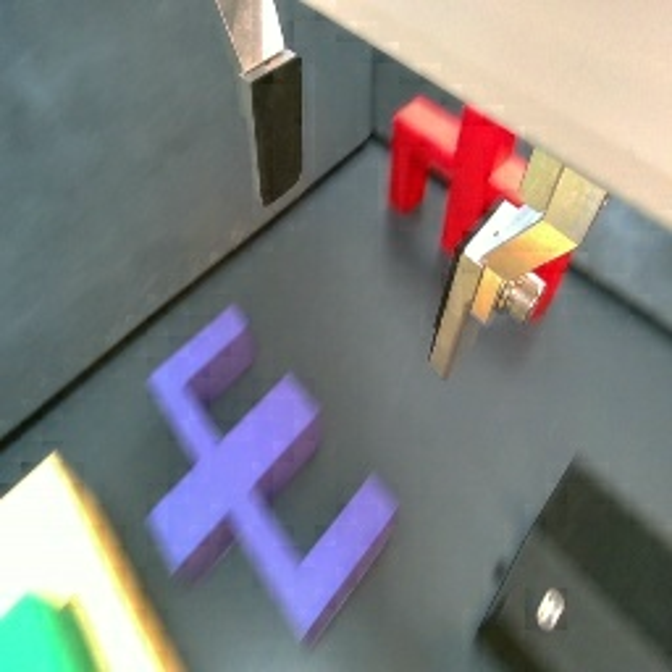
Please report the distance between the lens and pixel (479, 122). About 28.2 centimeters
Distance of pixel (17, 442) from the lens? About 28.2 centimeters
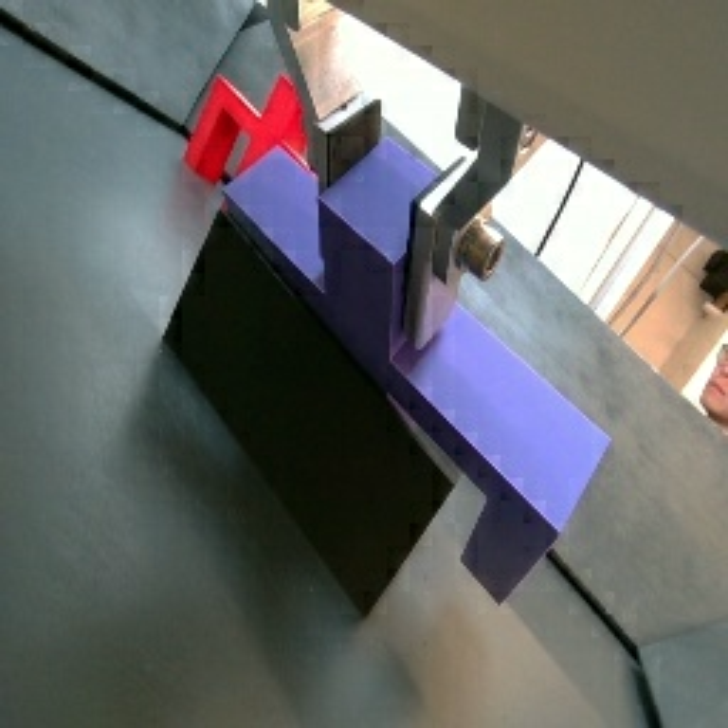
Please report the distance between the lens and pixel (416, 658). About 15.9 centimeters
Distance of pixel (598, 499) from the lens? About 36.6 centimeters
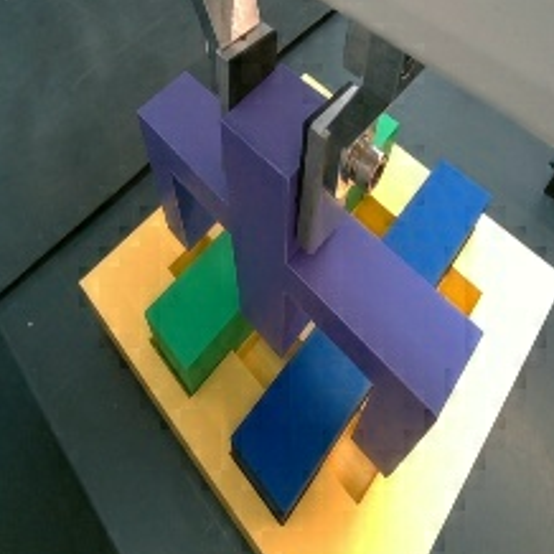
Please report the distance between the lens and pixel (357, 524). About 20.6 centimeters
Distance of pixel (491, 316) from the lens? About 25.9 centimeters
